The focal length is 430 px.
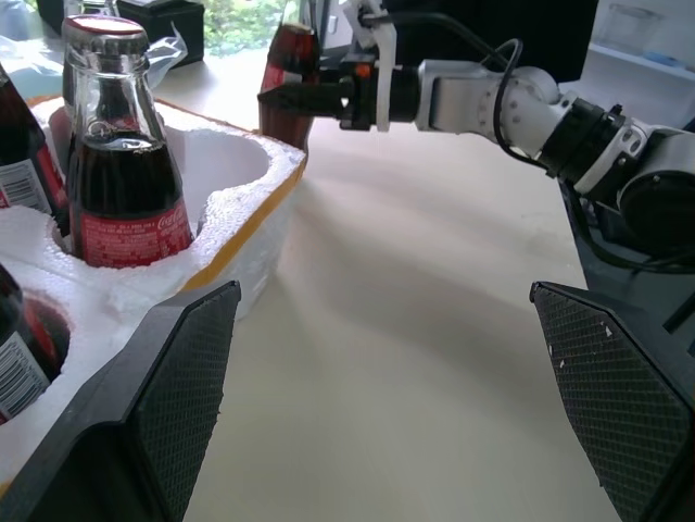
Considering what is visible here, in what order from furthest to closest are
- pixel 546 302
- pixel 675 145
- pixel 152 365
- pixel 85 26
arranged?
pixel 675 145 > pixel 85 26 > pixel 546 302 > pixel 152 365

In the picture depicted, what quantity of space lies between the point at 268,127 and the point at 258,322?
0.20 metres

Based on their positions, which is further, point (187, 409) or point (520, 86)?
point (520, 86)

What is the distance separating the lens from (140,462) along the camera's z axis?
0.195 feet

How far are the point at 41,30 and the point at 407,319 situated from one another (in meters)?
0.59

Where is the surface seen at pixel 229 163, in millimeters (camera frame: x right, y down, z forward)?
(-77, -66, 283)

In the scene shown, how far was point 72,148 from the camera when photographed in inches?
7.03

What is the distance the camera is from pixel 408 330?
0.31 m

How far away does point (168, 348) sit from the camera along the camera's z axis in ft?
0.22

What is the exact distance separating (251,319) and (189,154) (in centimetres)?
11.8

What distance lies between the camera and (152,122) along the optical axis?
0.592 ft

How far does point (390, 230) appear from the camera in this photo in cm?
41.1

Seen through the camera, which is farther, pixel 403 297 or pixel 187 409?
pixel 403 297

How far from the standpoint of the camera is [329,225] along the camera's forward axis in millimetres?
396

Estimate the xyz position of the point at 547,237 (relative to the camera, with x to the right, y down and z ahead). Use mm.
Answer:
(220, -29, 468)

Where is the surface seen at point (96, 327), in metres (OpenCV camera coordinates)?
(-0.089, 0.023, 0.152)

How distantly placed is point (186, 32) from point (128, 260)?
54.6 centimetres

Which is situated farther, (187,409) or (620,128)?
(620,128)

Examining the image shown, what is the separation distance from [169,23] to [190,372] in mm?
636

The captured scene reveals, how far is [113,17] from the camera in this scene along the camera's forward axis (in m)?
0.17

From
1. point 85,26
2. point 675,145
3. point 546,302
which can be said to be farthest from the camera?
point 675,145

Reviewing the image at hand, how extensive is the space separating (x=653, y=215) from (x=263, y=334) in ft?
0.92

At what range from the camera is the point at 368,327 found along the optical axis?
307 millimetres
